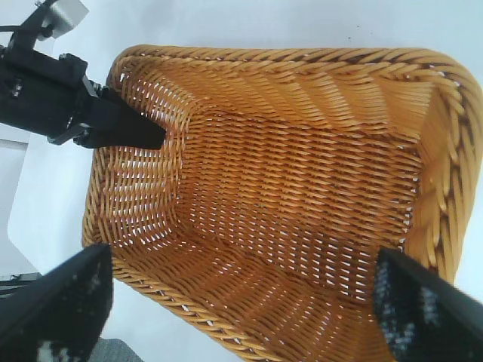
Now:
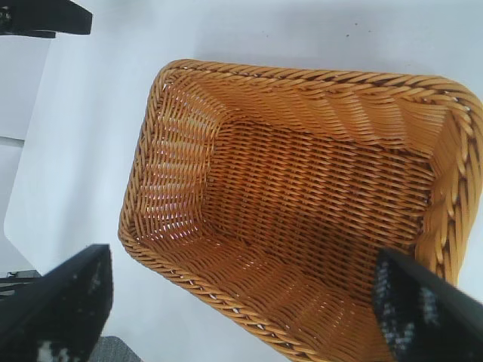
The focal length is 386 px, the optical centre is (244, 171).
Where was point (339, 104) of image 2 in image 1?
[312, 87]
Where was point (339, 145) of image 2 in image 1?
[317, 133]
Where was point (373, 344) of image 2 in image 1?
[361, 353]
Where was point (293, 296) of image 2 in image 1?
[274, 302]
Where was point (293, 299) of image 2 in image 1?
[274, 305]
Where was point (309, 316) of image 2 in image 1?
[291, 324]
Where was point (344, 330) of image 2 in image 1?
[330, 339]
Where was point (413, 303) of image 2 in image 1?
on the gripper
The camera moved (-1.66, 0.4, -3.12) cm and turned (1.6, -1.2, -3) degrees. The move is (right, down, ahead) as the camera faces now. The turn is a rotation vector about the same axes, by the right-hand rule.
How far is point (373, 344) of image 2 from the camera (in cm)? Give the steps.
Same point in image 1: (361, 353)
Lens distortion: small
Corrected for the turn = (361, 353) rotated by (-1.6, 1.2, 3) degrees = (361, 374)
Parallax in y = 374 - 344 = 30 px
Pixels from centre = 374 - 171 = 203 px
Depth = (focal length · move down - pixels from centre · move ahead) / parallax = (386 · 0.4 - 203 · (-3.12)) / 30 = (154.4 - (-633.36)) / 30 = 787.76 / 30 = 26.3 cm
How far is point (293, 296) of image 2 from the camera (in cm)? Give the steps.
Same point in image 1: (274, 302)
Lens distortion: small
Corrected for the turn = (274, 302) rotated by (-1.6, 1.2, 3) degrees = (275, 316)
Parallax in y = 316 - 296 = 20 px
Pixels from centre = 316 - 171 = 145 px
Depth = (focal length · move down - pixels from centre · move ahead) / parallax = (386 · 0.4 - 145 · (-3.12)) / 20 = (154.4 - (-452.4)) / 20 = 606.8 / 20 = 30.3 cm
